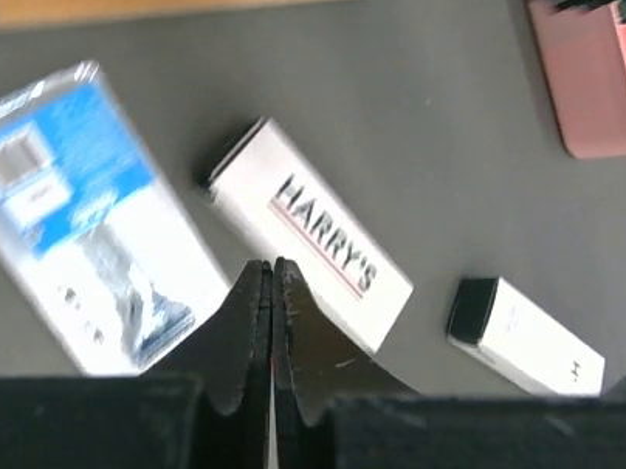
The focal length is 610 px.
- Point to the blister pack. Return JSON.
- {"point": [67, 219]}
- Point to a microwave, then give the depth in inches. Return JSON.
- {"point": null, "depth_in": null}
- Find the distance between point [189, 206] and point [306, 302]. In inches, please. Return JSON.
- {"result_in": 11}
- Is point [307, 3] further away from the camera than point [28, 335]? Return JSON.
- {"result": true}
